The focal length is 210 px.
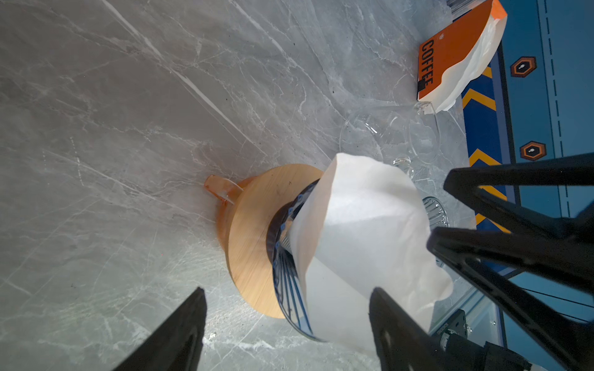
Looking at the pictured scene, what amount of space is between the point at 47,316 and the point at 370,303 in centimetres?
25.4

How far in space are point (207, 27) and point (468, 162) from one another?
0.691 meters

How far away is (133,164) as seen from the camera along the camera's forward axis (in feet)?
0.670

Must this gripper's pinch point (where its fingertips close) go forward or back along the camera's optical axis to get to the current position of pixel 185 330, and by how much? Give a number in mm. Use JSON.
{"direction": "back", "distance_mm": 22}

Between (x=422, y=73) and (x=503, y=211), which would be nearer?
(x=503, y=211)

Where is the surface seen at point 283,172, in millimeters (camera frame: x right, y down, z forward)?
(-5, -7, 171)

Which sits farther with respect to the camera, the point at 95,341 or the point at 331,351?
the point at 331,351

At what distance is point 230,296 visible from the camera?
24.5 centimetres

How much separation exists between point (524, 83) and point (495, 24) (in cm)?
26.5

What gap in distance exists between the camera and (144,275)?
0.205 m

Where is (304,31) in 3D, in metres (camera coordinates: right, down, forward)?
(0.023, -0.211, 0.314)

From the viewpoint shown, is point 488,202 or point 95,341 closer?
point 488,202

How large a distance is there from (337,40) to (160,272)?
0.396 metres

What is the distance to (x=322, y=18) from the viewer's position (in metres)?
0.333

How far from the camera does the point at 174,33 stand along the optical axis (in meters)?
0.227

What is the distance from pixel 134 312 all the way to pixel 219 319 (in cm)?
8.4

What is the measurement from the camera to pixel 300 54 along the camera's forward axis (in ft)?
1.016

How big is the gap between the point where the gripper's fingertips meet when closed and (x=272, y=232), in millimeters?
73

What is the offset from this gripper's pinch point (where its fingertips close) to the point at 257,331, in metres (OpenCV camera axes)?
(-0.038, 0.124, 0.165)

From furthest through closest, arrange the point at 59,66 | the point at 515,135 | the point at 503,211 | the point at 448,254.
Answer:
the point at 515,135
the point at 59,66
the point at 503,211
the point at 448,254

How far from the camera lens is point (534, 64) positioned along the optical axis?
1.643 ft

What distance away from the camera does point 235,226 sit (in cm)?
15.2

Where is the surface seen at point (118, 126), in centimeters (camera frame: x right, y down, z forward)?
(-16.4, -4.9, 19.9)

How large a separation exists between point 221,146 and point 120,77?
4.32 inches

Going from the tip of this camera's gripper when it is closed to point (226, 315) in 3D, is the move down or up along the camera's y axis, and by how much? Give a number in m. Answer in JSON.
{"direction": "down", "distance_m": 0.095}

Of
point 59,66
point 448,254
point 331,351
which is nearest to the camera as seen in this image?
point 448,254

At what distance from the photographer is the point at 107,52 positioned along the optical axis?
198 millimetres
